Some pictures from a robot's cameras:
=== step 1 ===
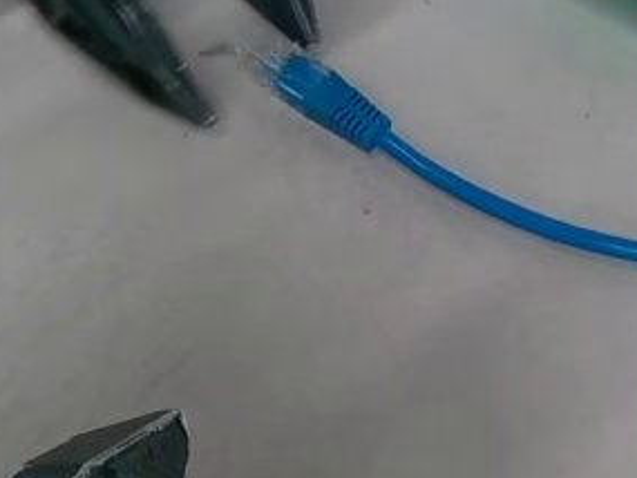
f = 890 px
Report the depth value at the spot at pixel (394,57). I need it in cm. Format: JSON {"value_cm": 23.3}
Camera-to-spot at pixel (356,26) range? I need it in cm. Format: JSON {"value_cm": 23.9}
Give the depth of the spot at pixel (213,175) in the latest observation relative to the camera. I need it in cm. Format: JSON {"value_cm": 20.8}
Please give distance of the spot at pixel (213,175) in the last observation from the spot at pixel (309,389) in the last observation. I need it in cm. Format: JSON {"value_cm": 5.9}
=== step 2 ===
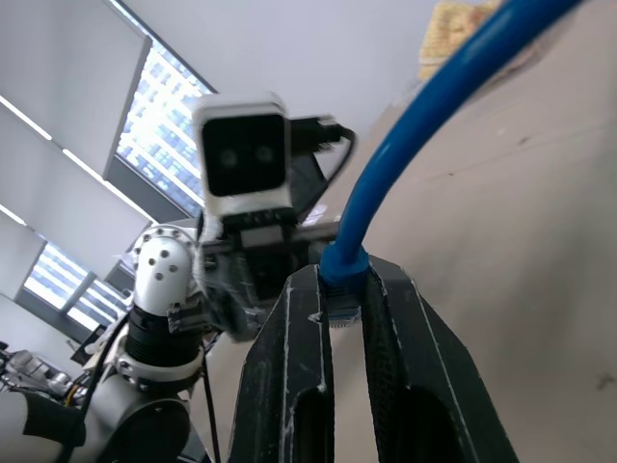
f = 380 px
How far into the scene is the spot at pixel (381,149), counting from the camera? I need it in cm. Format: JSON {"value_cm": 6.6}
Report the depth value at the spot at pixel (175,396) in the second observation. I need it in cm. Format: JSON {"value_cm": 32.0}
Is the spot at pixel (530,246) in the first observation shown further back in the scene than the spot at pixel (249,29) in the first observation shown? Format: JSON {"value": false}
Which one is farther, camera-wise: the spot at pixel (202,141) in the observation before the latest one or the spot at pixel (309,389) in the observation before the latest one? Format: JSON {"value": "spot at pixel (202,141) in the observation before the latest one"}
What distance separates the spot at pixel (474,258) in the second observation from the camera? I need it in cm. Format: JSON {"value_cm": 28.0}
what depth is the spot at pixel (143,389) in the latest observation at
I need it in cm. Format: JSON {"value_cm": 30.5}
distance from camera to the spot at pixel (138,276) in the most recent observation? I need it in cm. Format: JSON {"value_cm": 29.4}
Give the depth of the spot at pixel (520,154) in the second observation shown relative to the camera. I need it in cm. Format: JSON {"value_cm": 33.0}
